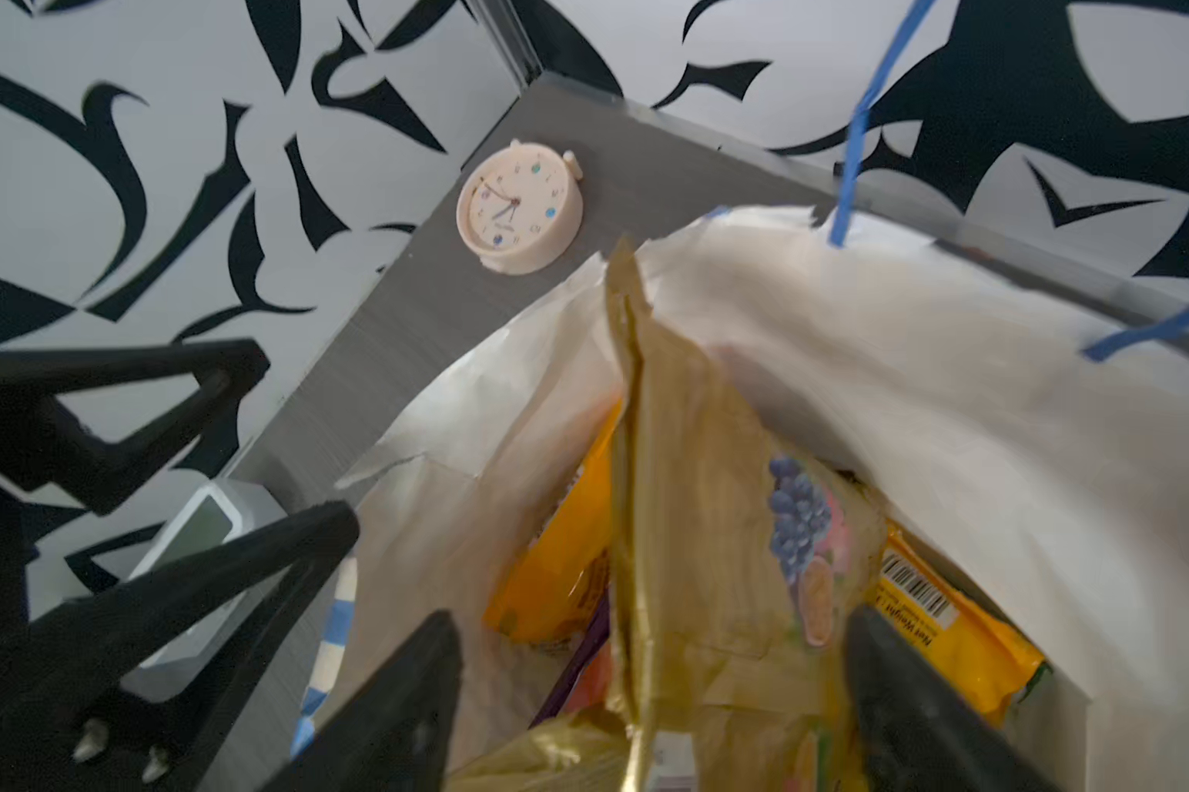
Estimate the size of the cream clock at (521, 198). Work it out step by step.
True span ≈ 13.6 cm
Opposite edges: (510, 274), (530, 142)
Apparent span = √((530 − 510)² + (274 − 142)²) = 134 px
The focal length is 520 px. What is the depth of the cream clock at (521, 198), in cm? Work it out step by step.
Distance = focal length × true span ÷ apparent span = 520 × 13.6 ÷ 134 = 52.8 cm
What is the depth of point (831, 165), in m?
0.498
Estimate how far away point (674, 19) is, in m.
0.472
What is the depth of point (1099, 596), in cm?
20.1
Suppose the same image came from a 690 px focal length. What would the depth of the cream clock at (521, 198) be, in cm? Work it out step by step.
Distance = focal length × true span ÷ apparent span = 690 × 13.6 ÷ 134 = 70.0 cm
